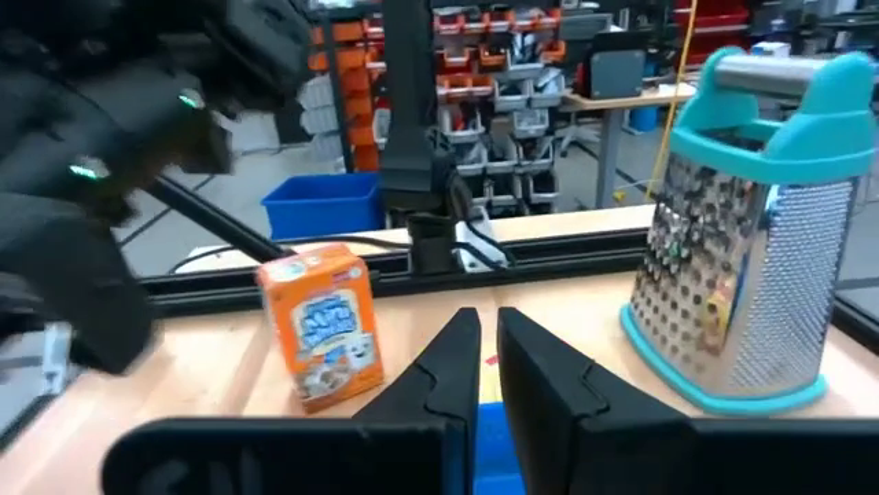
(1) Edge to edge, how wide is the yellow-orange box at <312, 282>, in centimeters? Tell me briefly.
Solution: The yellow-orange box at <312, 282> measures 7.3 cm across.
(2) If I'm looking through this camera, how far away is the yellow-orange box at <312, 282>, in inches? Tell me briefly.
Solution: In camera coordinates, the yellow-orange box at <312, 282> has a depth of 12.7 in.
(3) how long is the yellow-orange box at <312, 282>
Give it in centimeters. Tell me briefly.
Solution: From one end to the other, the yellow-orange box at <312, 282> is roughly 12.6 cm.
